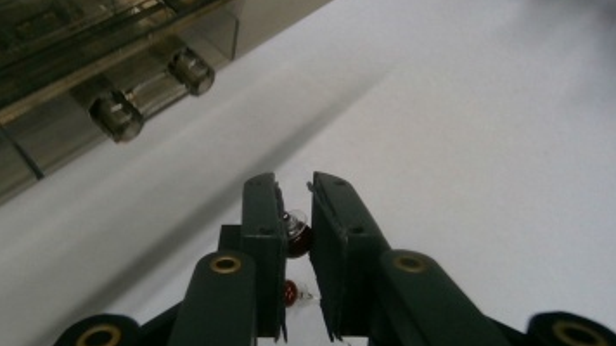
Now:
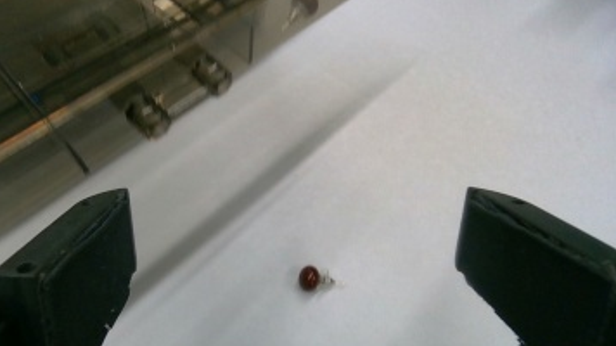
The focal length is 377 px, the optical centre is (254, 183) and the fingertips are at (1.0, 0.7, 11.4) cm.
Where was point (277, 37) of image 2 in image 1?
[261, 33]
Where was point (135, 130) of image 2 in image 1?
[100, 129]
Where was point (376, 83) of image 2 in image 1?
[355, 88]
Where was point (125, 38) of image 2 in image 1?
[88, 23]
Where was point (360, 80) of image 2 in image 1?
[340, 83]
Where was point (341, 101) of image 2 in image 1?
[320, 104]
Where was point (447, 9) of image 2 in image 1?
[426, 15]
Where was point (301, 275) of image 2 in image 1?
[278, 291]
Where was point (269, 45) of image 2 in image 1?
[251, 42]
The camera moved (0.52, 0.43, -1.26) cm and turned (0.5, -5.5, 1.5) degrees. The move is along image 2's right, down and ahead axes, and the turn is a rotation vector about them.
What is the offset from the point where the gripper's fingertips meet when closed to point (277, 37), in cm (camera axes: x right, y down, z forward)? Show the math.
In image 1: (261, 33)
Lens distortion: small
Without the rotation = (261, 33) rotated by (-0.5, 5.5, -1.5) degrees = (293, 35)
Shift in x = 293 - 277 = 16 px
Pixels from centre = 293 - 254 = 39 px
Depth = (focal length × move right - pixels from centre × move ahead) / shift = (377 × 0.52 - 39 × (-1.26)) / 16 = (196.04 - (-49.14)) / 16 = 245.18 / 16 = 15.3 cm
Right of the camera = (x - centre x) × depth / focal length = (277 - 254) × 15.3 / 377 = 0.9 cm
Down from the camera = (y - centre y) × depth / focal length = (37 - 183) × 15.3 / 377 = -5.9 cm
Offset = (right, down, depth) - fingertips = (0.9, -5.9, 15.3) - (1.0, 0.7, 11.4) = (-0.1, -6.6, 3.9) cm
Between the fingers? no
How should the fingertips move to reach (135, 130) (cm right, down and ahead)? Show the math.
In image 1: (100, 129)
Lens distortion: small
Without the rotation = (100, 129) rotated by (-0.5, 5.5, -1.5) degrees = (140, 138)
Shift in y = 138 - 130 = 8 px, too small to triangulate
Depth by eye ≈ 12.2 cm
Right of the camera = (x - centre x) × depth / focal length = (135 - 254) × 12.2 / 377 = -3.9 cm
Down from the camera = (y - centre y) × depth / focal length = (130 - 183) × 12.2 / 377 = -1.7 cm
Offset = (right, down, depth) - fingertips = (-3.9, -1.7, 12.2) - (1.0, 0.7, 11.4) = (-4.9, -2.4, 0.8) cm
Between the fingers? no
